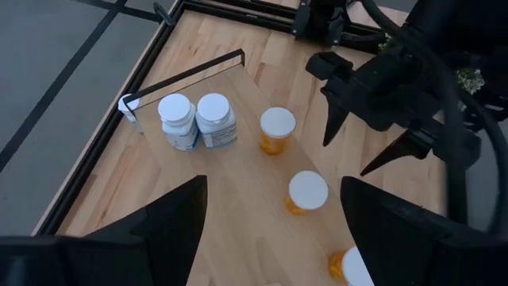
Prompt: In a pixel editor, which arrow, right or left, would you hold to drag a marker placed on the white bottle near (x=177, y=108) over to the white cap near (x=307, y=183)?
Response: right

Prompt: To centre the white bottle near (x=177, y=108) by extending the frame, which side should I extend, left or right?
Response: left

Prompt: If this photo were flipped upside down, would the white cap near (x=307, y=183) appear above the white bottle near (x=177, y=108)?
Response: yes

